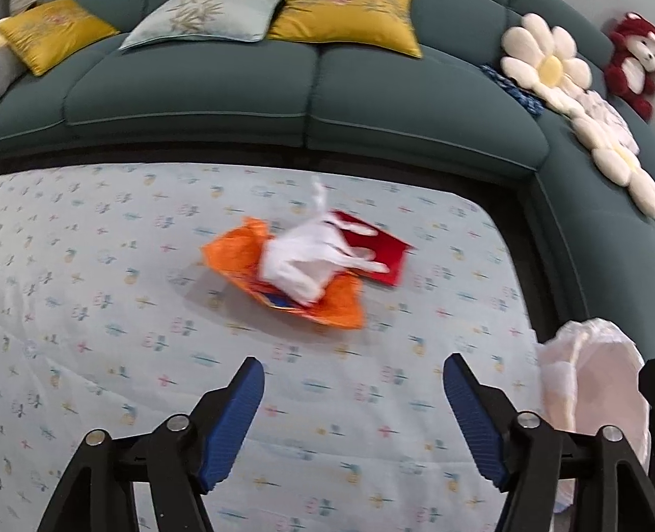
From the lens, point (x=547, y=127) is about 30.0 in away.
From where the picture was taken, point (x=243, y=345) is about 10.2 in away.
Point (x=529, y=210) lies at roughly 32.3 in from the camera.
